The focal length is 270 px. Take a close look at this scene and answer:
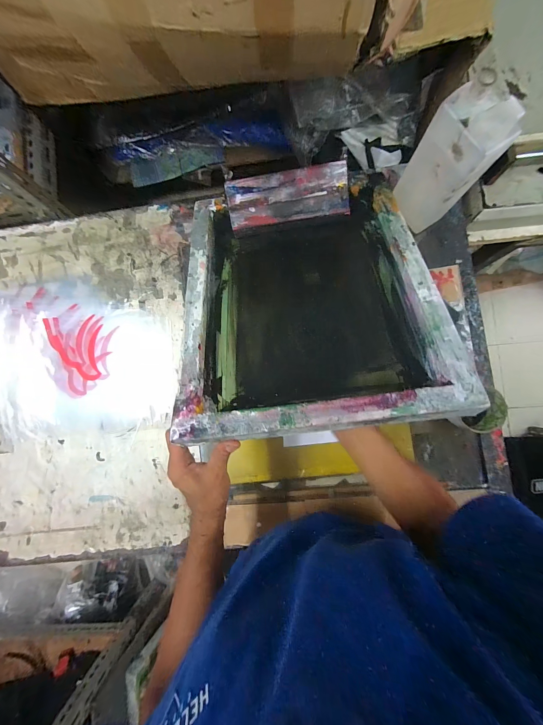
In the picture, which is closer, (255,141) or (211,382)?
(211,382)

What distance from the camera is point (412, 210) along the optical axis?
0.501 m

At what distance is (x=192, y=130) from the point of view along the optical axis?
0.677 m

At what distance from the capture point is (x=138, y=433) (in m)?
0.552

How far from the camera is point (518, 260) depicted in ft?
3.623

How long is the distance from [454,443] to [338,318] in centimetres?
33.8

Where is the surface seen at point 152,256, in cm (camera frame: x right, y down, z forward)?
(-25.1, -22.3, 56.6)

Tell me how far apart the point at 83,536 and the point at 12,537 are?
0.487ft

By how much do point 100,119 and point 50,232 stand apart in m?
0.294

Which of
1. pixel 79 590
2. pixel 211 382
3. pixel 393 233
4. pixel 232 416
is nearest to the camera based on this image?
pixel 232 416

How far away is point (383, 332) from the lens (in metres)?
0.382

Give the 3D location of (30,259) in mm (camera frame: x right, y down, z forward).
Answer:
(-519, -222, 579)

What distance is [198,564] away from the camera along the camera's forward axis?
334mm

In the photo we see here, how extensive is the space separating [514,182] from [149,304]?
75.9cm

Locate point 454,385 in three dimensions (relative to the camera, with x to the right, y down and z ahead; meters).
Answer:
(0.205, 0.026, 0.300)

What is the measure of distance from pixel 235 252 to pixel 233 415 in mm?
321

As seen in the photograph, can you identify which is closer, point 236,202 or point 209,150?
point 236,202

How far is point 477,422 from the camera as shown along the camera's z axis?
19.60 inches

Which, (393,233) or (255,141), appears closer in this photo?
(393,233)

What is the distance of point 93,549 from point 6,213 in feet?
2.321

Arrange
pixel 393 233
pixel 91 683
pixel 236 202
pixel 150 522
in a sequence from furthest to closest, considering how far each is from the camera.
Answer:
pixel 91 683, pixel 150 522, pixel 236 202, pixel 393 233

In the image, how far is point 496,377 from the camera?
1.252 metres

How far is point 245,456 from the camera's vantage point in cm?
56.3
